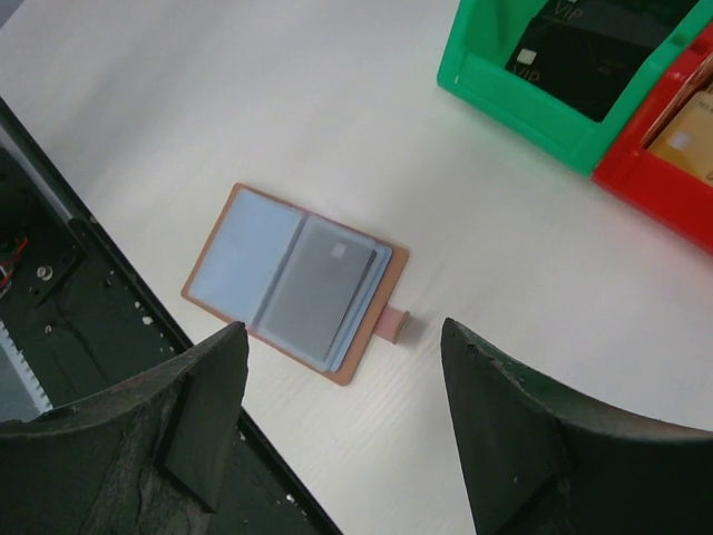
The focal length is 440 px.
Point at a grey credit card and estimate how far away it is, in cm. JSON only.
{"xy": [328, 264], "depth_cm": 31.3}
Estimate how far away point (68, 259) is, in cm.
39.0
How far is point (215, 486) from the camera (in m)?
0.111
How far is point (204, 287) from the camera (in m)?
0.341
